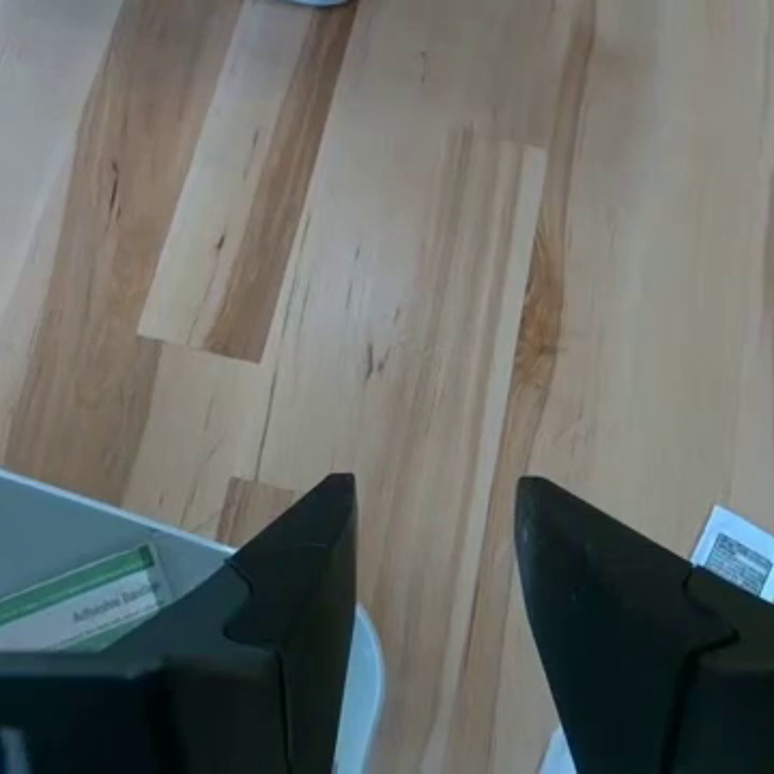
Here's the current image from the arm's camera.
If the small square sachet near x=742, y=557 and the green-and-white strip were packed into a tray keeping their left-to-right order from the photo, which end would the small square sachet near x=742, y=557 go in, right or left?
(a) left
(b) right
b
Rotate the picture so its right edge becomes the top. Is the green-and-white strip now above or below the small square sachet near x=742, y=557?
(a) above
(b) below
b
